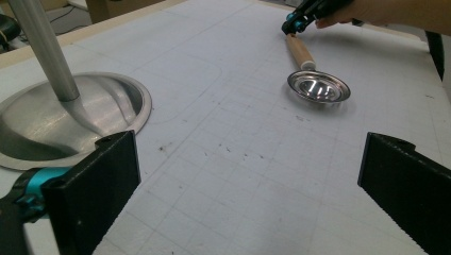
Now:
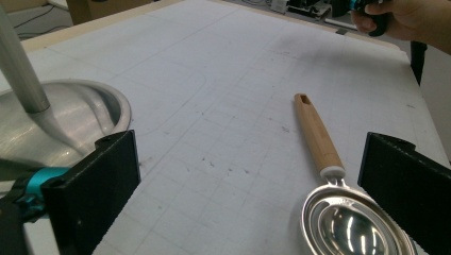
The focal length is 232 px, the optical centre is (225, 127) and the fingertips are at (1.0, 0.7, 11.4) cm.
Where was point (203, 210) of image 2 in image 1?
[221, 191]
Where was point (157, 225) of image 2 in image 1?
[178, 203]
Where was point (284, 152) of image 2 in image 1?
[298, 139]
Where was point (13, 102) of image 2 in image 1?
[48, 91]
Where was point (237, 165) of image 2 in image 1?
[253, 150]
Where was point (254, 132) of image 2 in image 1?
[269, 120]
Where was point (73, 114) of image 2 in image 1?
[100, 102]
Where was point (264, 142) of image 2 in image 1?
[278, 130]
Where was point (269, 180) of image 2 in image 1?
[283, 164]
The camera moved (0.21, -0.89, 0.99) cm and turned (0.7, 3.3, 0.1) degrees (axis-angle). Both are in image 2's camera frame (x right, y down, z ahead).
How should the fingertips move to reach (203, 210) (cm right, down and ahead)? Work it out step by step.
Match in image 1: (221, 191)
Lens distortion: small
With the camera's turn undone = (221, 191) rotated by (-0.7, -3.3, -0.1) degrees = (208, 194)
Parallax in y = 194 - 210 = -16 px
Pixels from centre = 194 - 127 = 67 px
Depth = (focal length * move down - pixels from centre * move ahead) / parallax = (232 * (-0.89) - 67 * 0.99) / (-16) = (-206.48 - 66.33) / (-16) = -272.81 / (-16) = 17.1 cm
Right of the camera = (x - centre x) * depth / focal length = (203 - 225) * 17.1 / 232 = -1.6 cm
Down from the camera = (y - centre y) * depth / focal length = (210 - 127) * 17.1 / 232 = 6.1 cm
From the fingertips = (right, down, depth) - fingertips = (-1.6, 6.1, 17.1) - (1.0, 0.7, 11.4) = (-2.6, 5.4, 5.7) cm
Between the fingers? no
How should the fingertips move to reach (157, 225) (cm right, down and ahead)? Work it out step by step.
Match in image 1: (178, 203)
Lens distortion: small
With the camera's turn undone = (178, 203) rotated by (-0.7, -3.3, -0.1) degrees = (164, 207)
Parallax in y = 207 - 225 = -18 px
Pixels from centre = 207 - 127 = 80 px
Depth = (focal length * move down - pixels from centre * move ahead) / parallax = (232 * (-0.89) - 80 * 0.99) / (-18) = (-206.48 - 79.2) / (-18) = -285.68 / (-18) = 15.9 cm
Right of the camera = (x - centre x) * depth / focal length = (157 - 225) * 15.9 / 232 = -4.7 cm
Down from the camera = (y - centre y) * depth / focal length = (225 - 127) * 15.9 / 232 = 6.7 cm
From the fingertips = (right, down, depth) - fingertips = (-4.7, 6.7, 15.9) - (1.0, 0.7, 11.4) = (-5.7, 6.0, 4.5) cm
Between the fingers? no
